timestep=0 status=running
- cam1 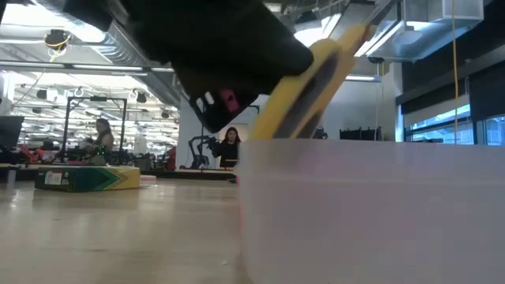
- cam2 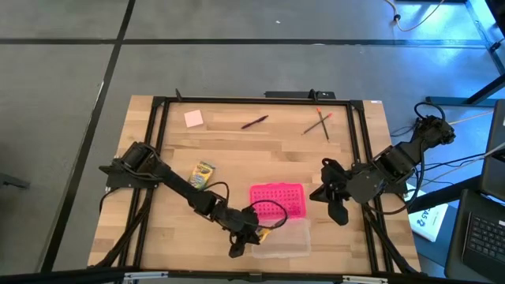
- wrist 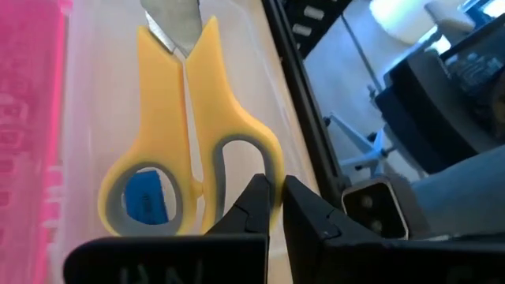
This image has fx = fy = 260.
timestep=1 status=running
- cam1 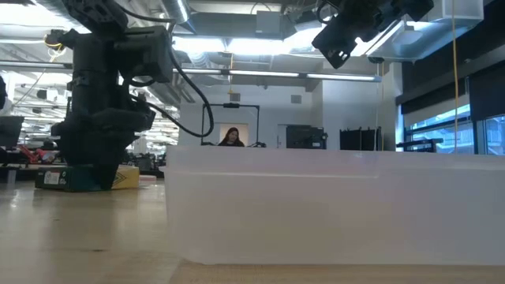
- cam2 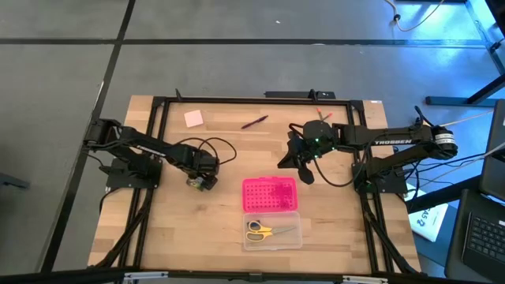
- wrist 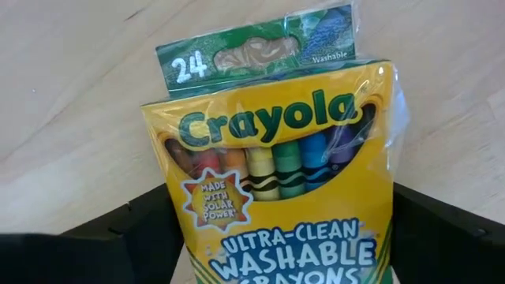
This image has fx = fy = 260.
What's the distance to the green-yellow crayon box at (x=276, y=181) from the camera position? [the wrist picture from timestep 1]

3.0 inches.

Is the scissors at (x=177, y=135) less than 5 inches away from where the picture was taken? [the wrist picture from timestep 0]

Yes.

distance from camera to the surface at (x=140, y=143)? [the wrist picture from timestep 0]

3.6 inches.

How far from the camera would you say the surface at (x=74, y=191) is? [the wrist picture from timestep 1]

4.3 inches.

